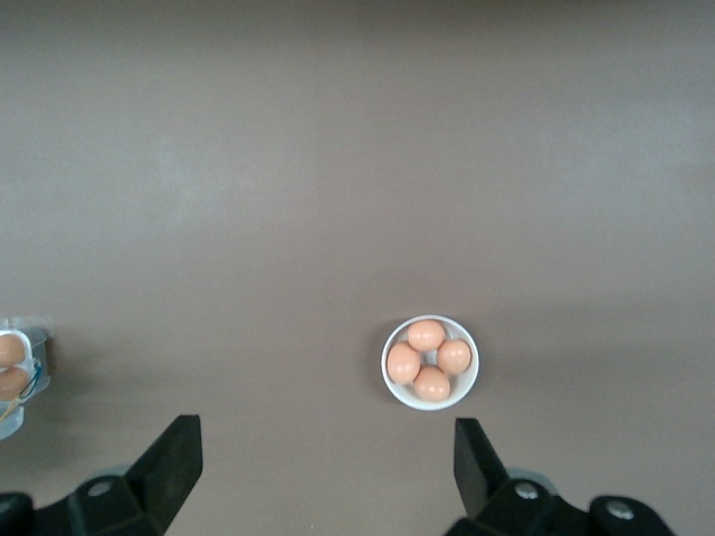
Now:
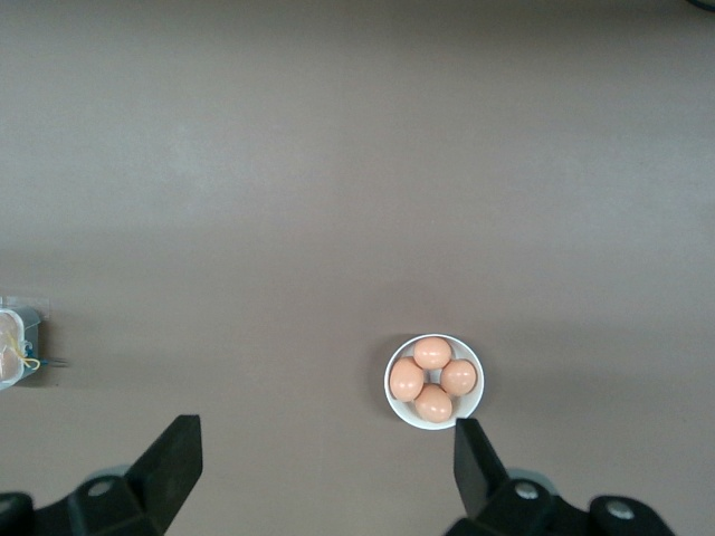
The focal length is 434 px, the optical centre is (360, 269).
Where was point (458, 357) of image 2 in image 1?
[452, 337]
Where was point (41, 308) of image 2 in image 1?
[46, 326]
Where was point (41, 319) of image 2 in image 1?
[47, 337]
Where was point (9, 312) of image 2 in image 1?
[15, 332]
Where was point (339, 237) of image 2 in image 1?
[325, 231]
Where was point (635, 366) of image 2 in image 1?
[627, 331]
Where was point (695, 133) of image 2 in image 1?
[665, 96]
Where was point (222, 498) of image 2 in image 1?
[237, 495]
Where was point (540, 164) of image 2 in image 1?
[515, 141]
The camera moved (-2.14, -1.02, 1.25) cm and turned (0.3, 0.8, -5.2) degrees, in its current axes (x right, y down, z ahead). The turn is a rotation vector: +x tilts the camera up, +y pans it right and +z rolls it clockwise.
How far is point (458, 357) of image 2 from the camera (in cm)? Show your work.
Match in image 1: (452, 337)
Lens distortion: small
With the camera's turn undone = (452, 337) rotated by (-0.3, -0.8, 5.2) degrees = (439, 347)
Parallax in x = 439 - 458 = -19 px
Pixels from centre = 439 - 360 = 79 px
Depth = (focal length * move right - pixels from centre * move ahead) / parallax = (434 * (-2.14) - 79 * 1.25) / (-19) = (-928.76 - 98.75) / (-19) = -1027.51 / (-19) = 54.1 cm
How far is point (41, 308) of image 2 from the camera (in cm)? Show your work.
Match in image 1: (46, 326)
Lens distortion: small
With the camera's turn undone = (46, 326) rotated by (-0.3, -0.8, 5.2) degrees = (32, 300)
Parallax in x = 32 - 41 = -9 px, too small to triangulate
Estimated depth: about 57.6 cm
